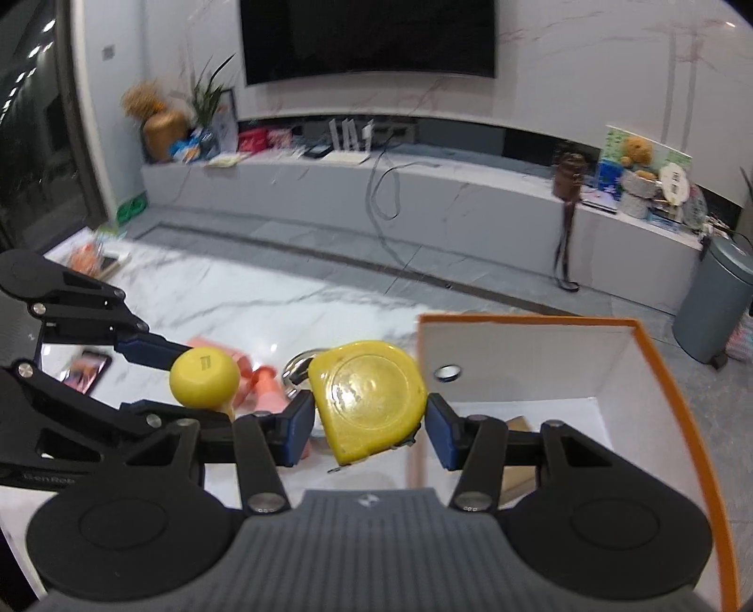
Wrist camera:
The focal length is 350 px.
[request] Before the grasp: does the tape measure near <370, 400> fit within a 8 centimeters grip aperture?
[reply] Yes
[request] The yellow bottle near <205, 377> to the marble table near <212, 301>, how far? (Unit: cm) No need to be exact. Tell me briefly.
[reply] Somewhere around 39 centimeters.
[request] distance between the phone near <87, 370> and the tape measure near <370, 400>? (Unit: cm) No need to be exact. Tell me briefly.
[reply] Straight line: 46 centimeters.
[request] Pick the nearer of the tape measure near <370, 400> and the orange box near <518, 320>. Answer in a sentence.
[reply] Pretty sure it's the tape measure.
